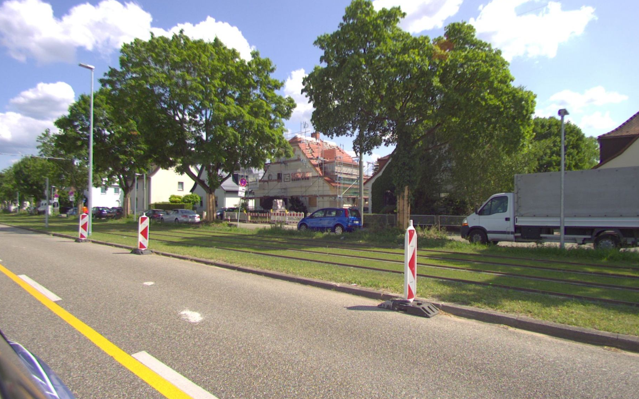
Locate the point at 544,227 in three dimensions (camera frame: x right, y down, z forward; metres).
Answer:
(8.13, 1.00, 12.71)

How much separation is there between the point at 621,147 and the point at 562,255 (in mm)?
18226

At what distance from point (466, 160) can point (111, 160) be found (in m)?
34.5

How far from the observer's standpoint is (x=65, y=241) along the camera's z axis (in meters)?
16.4

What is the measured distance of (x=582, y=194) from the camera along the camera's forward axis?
11.9 meters

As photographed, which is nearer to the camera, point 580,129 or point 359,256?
point 359,256

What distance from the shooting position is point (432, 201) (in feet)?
84.0

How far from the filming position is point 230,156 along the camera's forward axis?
94.9 ft

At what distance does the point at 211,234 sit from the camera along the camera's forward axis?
20.4m

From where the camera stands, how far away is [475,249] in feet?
40.8

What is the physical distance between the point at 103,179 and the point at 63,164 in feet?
26.0

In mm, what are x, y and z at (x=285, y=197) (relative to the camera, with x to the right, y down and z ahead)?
(-3900, -191, 40268)

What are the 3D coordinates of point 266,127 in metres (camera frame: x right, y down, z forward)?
(-3.84, -5.10, 25.61)

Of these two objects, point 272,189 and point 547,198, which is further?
point 272,189

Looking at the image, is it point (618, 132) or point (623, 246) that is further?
point (618, 132)

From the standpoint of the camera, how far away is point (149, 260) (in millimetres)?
9950

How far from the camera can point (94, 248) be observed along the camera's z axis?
13.3 meters

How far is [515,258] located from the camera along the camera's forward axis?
10573 mm

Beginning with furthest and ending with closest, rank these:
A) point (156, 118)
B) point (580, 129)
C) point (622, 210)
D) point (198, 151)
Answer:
point (580, 129) → point (198, 151) → point (156, 118) → point (622, 210)

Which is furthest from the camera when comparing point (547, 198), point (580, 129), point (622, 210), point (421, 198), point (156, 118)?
point (580, 129)

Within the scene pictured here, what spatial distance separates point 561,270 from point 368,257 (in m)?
4.97

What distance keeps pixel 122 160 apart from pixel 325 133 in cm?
2621

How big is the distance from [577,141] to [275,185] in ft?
113
